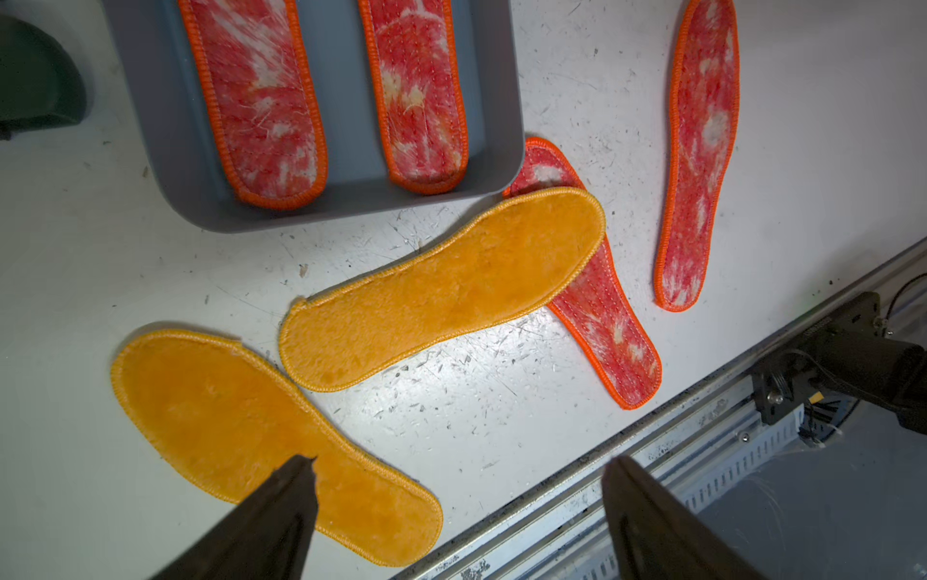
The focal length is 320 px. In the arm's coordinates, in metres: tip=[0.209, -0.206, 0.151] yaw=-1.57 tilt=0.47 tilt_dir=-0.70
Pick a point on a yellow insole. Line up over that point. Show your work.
Yellow insole: at (227, 419)
Going straight down, the gripper lands at: (401, 343)
Offset right in the picture ~ -0.107 m
Offset up in the picture ~ -0.036 m
Picture right, in the arm's axes = (cos(yaw), sin(yaw)) = (cos(-1.57), sin(-1.57)) = (0.001, -1.000)
Picture up, in the arm's axes = (-sin(yaw), cos(yaw)) = (1.000, 0.001)
Move = offset right * picture right + offset up * picture up = -0.107 * (0.001, -1.000) + (-0.036) * (1.000, 0.001) = (-0.036, 0.107) m
Target = tip + move = (0.209, -0.206) + (-0.036, 0.107) = (0.173, -0.099) m
Distance to move = sqrt((-0.036)**2 + 0.107**2) = 0.113 m
Lined up before the move (within 0.02 m)? 0.113 >= 0.02, so no
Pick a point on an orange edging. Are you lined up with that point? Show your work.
Orange edging: at (294, 202)
Going straight down, the gripper lands at: (401, 343)
Offset right in the picture ~ -0.060 m
Offset up in the picture ~ 0.087 m
Picture right, in the arm's axes = (cos(yaw), sin(yaw)) = (cos(-1.57), sin(-1.57)) = (0.001, -1.000)
Picture up, in the arm's axes = (-sin(yaw), cos(yaw)) = (1.000, 0.001)
Move = offset right * picture right + offset up * picture up = -0.060 * (0.001, -1.000) + 0.087 * (1.000, 0.001) = (0.087, 0.060) m
Target = tip + move = (0.209, -0.206) + (0.087, 0.060) = (0.296, -0.146) m
Distance to move = sqrt(0.087**2 + 0.060**2) = 0.106 m
Lined up (within 0.02 m)? 0.106 >= 0.02, so no
